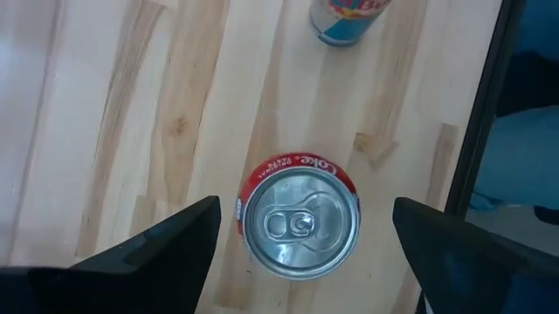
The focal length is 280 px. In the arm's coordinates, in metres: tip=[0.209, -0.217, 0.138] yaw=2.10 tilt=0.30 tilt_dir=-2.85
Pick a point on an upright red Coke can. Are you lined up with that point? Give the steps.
Upright red Coke can: pixel (300, 228)
Spot straight below the gripper: (300, 198)
Offset right in the image ≈ -0.001 m
Offset up in the image ≈ -0.014 m
Image right, in the arm's axes = (cos(yaw), sin(yaw)) = (cos(2.10), sin(2.10)) = (-0.505, 0.863)
Image up, in the arm's axes = (-sin(yaw), cos(yaw)) = (-0.863, -0.505)
Move = offset right × image right + offset up × image up = -0.001 × (-0.505, 0.863) + (-0.014) × (-0.863, -0.505) = (0.013, 0.006) m
Goal = tip + move = (0.209, -0.217) + (0.013, 0.006) = (0.222, -0.211) m
Length of the move = √(0.013² + 0.006²) = 0.014 m
Lined up (within 0.02 m)? 0.014 < 0.02, so yes
